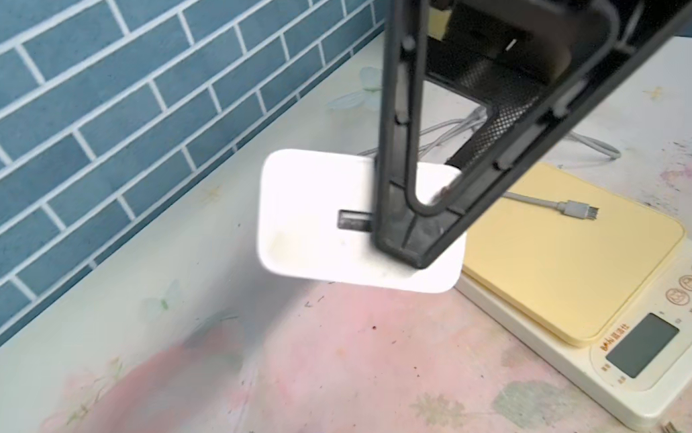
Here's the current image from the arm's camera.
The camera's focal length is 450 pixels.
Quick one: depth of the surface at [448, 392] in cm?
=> 31.6
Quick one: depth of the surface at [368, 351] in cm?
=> 34.8
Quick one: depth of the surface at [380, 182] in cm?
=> 11.1
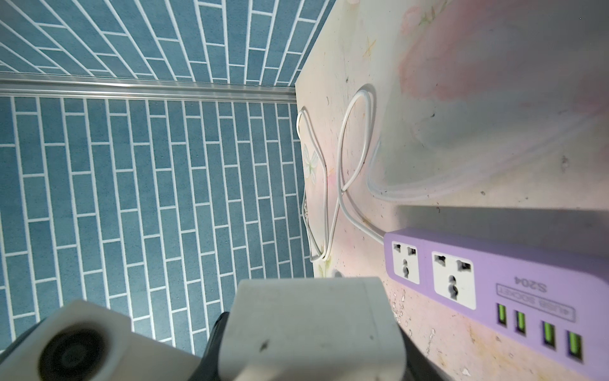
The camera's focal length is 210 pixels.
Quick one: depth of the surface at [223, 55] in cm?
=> 46.7
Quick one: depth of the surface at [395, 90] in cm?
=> 24.6
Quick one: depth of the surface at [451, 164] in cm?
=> 19.1
